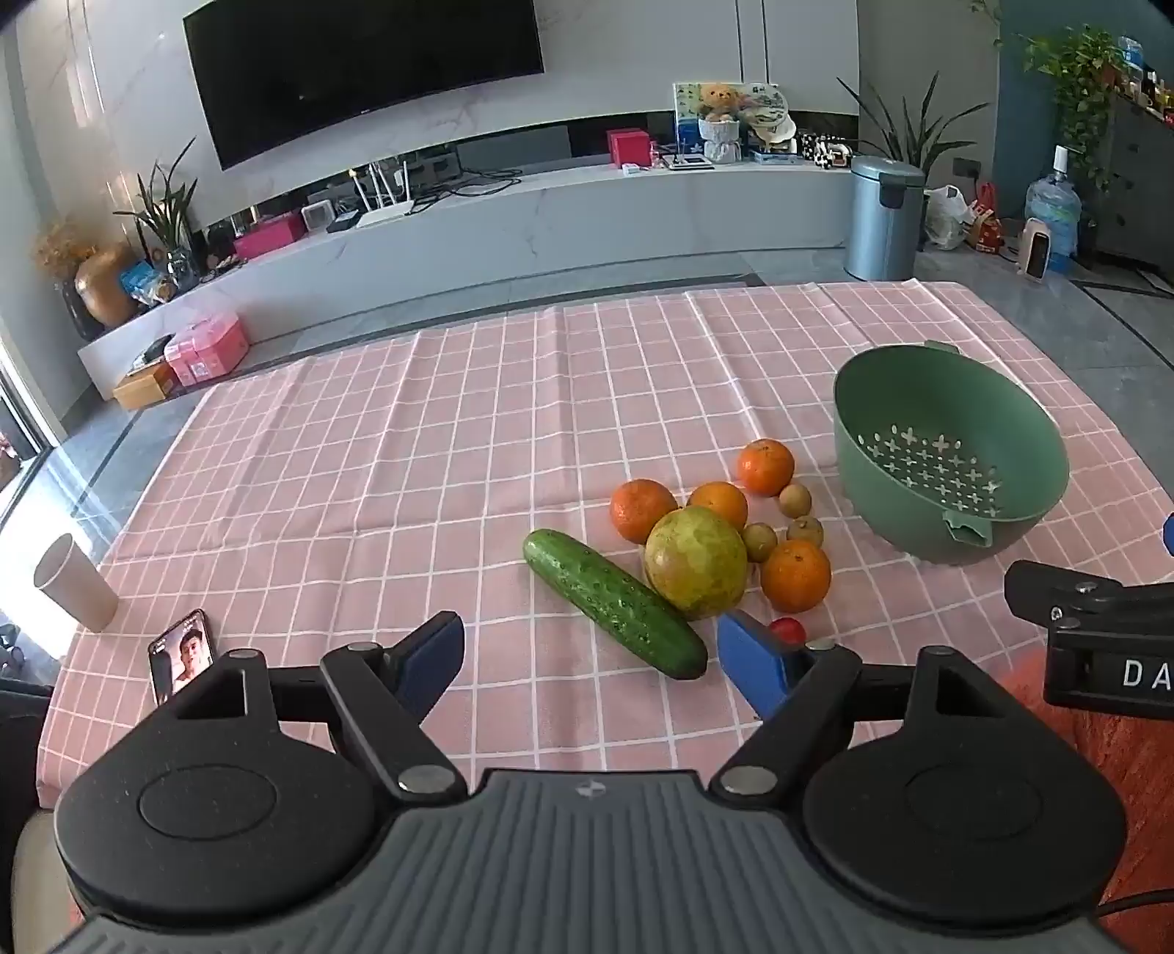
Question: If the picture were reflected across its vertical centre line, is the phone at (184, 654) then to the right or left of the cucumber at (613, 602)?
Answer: Right.

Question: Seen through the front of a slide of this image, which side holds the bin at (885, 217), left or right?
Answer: Right.

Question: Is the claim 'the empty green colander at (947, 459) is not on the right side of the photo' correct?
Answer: No.

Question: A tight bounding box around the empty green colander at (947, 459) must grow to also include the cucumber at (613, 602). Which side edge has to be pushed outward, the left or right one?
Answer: Left.

